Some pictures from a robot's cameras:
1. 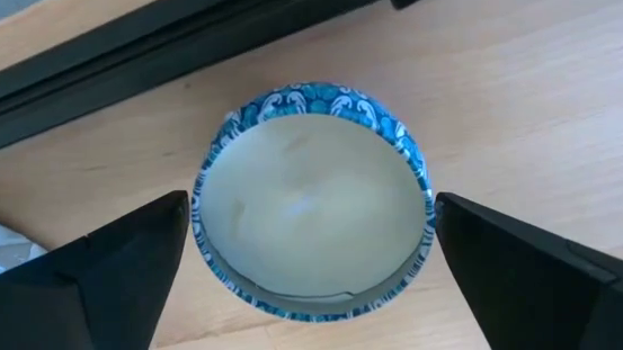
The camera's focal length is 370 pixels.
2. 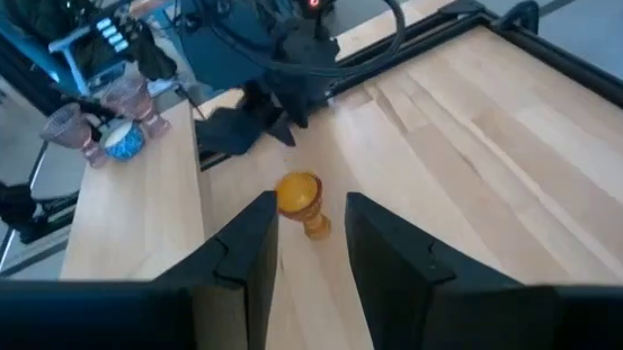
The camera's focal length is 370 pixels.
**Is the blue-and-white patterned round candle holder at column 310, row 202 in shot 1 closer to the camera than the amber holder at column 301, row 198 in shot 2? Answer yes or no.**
yes

